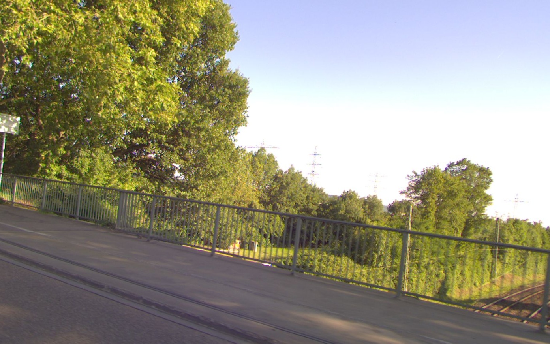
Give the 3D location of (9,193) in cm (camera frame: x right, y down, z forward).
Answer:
(-1231, 95, 1735)

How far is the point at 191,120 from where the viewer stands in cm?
2337

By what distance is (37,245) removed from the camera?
7813 millimetres

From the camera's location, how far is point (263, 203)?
2514 inches

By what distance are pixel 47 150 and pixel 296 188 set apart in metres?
48.0

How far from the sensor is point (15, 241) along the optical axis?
7915mm

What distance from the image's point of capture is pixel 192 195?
2703 centimetres

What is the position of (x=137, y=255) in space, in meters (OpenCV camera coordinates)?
(-2.94, 1.70, 8.04)

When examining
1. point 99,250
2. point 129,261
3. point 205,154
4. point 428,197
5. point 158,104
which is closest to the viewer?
point 129,261

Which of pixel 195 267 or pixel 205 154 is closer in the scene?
pixel 195 267

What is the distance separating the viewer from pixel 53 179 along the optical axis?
53.9 feet

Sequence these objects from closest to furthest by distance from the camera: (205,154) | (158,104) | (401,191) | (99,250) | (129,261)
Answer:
(129,261) < (99,250) < (158,104) < (205,154) < (401,191)

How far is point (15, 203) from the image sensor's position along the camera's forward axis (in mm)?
14829

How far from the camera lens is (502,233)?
77.5 metres

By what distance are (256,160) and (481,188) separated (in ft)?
115

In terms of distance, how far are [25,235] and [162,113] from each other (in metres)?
8.51

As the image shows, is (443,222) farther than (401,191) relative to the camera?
No

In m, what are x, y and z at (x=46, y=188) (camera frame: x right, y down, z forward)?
(-8.32, 0.58, 13.71)

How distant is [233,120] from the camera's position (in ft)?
97.8

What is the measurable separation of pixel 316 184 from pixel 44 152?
59.1 metres

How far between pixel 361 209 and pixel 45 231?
244 ft

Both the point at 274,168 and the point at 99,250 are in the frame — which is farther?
the point at 274,168

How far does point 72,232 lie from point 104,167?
8.67 metres
